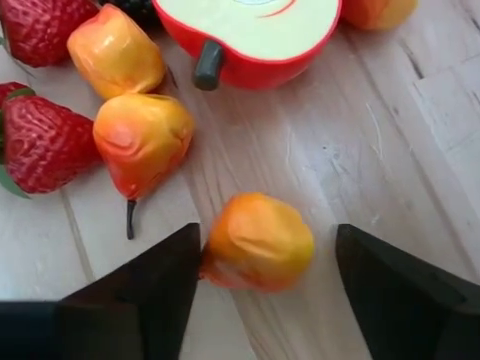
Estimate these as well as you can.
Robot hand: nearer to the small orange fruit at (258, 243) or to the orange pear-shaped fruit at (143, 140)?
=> the small orange fruit
